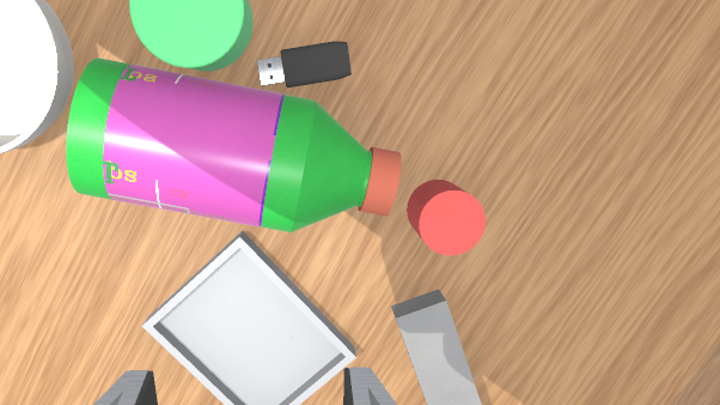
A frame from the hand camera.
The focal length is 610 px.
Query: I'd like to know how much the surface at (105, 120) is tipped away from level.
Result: 14°.
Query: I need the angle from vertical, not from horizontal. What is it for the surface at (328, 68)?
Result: 89°.
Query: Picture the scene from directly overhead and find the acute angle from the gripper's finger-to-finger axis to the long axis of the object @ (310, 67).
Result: 8°.
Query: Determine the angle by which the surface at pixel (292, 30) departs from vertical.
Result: 90°.
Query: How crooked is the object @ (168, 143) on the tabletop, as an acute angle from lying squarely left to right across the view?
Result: 12°.
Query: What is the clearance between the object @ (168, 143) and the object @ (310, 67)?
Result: 0.9 cm.
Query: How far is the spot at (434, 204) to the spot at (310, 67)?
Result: 8.8 cm.
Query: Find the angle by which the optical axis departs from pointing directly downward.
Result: 11°.
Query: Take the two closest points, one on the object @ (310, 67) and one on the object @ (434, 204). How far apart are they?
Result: 6.6 cm.
